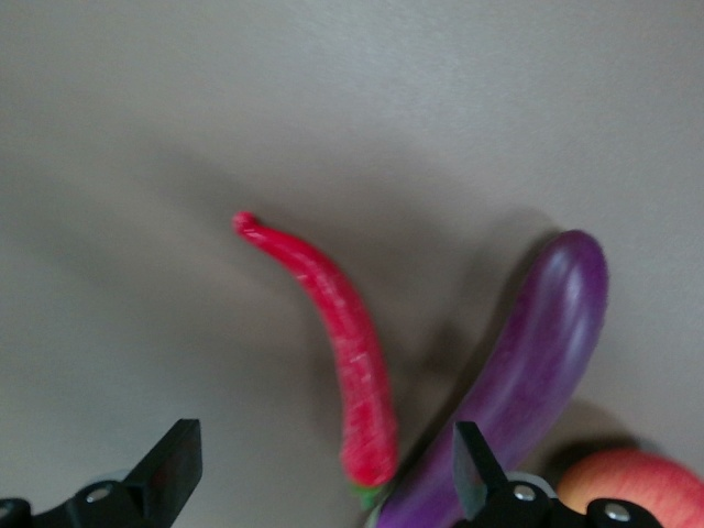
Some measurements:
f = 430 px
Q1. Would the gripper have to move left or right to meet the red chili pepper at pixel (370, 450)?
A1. Right

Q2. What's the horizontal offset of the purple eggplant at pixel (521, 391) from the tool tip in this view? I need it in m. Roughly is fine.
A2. Right by 0.09 m

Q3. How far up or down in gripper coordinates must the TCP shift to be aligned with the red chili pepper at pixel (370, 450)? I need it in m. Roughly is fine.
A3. Down by 0.04 m

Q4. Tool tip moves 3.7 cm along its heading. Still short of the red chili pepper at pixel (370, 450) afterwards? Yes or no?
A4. Yes

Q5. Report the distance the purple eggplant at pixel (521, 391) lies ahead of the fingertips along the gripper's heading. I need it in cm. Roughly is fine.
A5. About 3 cm

